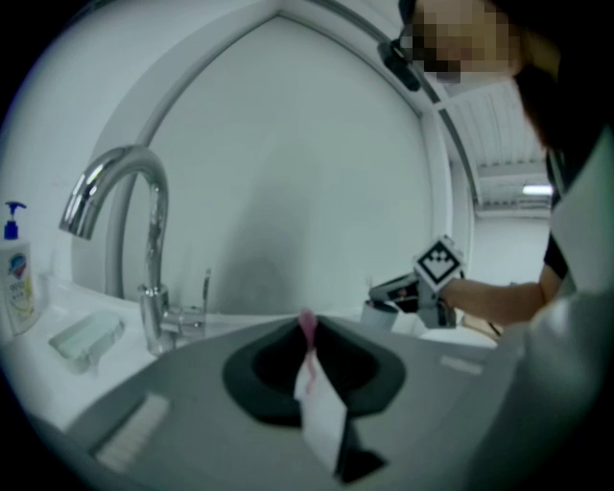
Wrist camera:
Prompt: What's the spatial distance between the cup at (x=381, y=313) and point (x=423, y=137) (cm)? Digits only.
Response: 159.6

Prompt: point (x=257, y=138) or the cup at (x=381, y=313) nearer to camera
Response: cup at (x=381, y=313)

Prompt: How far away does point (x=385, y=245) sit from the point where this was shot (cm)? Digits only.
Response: 64.9

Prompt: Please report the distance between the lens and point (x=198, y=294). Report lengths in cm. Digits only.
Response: 31.9

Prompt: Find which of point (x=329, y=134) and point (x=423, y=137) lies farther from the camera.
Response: point (x=423, y=137)

